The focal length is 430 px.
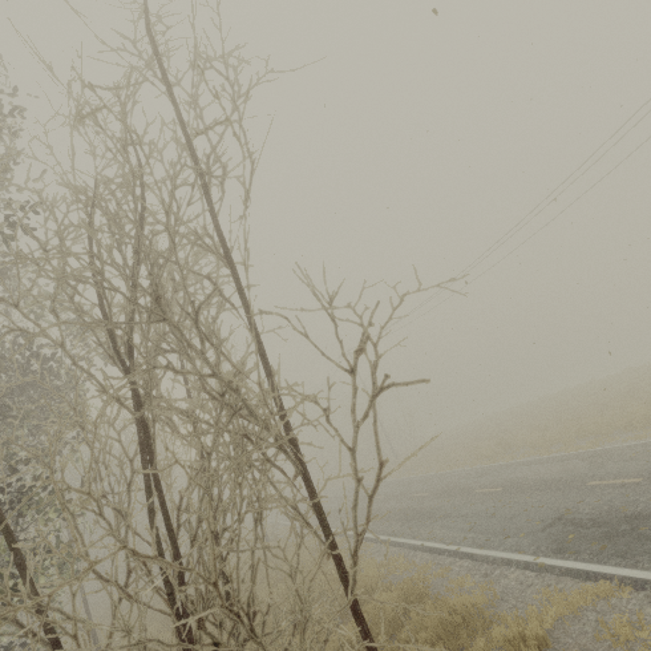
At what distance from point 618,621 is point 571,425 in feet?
51.0

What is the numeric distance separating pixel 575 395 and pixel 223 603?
3390 centimetres

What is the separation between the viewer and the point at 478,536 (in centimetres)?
1095

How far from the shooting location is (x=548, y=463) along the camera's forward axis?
605 inches

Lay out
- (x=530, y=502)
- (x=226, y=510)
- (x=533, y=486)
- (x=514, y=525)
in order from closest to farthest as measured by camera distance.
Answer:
1. (x=226, y=510)
2. (x=514, y=525)
3. (x=530, y=502)
4. (x=533, y=486)

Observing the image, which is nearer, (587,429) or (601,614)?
(601,614)

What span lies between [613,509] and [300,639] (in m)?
8.28

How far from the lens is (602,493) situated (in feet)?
32.9

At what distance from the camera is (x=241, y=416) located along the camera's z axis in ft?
15.9

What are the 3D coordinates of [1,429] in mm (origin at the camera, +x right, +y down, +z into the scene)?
(-6858, 2233, 8840)

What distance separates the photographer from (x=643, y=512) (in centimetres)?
824

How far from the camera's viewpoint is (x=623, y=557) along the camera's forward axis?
278 inches

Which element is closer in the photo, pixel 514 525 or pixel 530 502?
pixel 514 525

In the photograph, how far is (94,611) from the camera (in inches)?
1020

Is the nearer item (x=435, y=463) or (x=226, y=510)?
(x=226, y=510)

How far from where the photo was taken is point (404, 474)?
29964mm

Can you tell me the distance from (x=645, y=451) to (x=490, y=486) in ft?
16.3

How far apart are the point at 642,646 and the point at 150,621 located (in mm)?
17137

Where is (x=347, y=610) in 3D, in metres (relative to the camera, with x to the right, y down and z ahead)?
(0.54, 7.12, 10.26)

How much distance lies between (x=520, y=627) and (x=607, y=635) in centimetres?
112

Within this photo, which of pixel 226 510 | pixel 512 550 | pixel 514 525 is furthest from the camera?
pixel 514 525

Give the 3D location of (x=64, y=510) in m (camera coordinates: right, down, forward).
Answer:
(-1.45, 1.03, 2.29)
